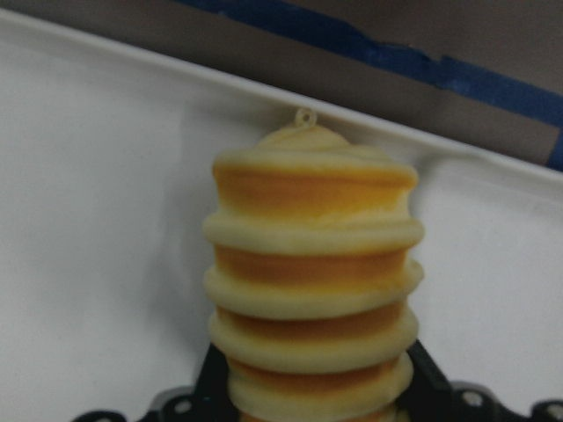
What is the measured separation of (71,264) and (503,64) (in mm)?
163

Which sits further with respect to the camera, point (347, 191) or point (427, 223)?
point (427, 223)

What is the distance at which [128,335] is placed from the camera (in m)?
0.154

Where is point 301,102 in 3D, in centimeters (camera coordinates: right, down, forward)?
(0.6, -3.4, 12.9)

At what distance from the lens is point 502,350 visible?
154 mm

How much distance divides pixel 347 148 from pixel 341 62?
3.3 cm

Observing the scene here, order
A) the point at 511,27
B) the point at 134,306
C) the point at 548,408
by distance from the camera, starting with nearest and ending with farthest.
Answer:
the point at 548,408, the point at 511,27, the point at 134,306

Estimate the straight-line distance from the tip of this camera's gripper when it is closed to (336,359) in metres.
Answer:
0.057

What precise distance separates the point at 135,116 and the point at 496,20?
0.395ft

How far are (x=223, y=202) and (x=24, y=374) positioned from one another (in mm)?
116

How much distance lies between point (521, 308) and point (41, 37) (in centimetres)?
18.9

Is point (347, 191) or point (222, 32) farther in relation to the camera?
point (222, 32)

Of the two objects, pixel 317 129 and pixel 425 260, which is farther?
pixel 425 260

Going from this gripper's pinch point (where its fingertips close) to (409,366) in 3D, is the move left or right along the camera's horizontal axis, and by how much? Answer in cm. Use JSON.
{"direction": "right", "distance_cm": 2.7}

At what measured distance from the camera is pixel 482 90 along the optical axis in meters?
0.134

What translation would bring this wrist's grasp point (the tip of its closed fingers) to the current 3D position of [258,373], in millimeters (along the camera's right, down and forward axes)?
(-19, -13, -48)

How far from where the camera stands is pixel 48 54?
131 mm

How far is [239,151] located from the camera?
10.7cm

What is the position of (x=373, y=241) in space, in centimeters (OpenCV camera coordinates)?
(2.2, 0.8, 10.2)

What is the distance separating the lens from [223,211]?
11.2 centimetres

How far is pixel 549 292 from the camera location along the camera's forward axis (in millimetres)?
149

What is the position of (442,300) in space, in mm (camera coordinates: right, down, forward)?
(58, 33, 150)

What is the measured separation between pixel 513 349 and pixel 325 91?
11.9cm

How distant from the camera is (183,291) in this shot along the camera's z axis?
15.0 centimetres

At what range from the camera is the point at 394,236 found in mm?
107

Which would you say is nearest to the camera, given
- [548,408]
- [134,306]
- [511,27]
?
[548,408]
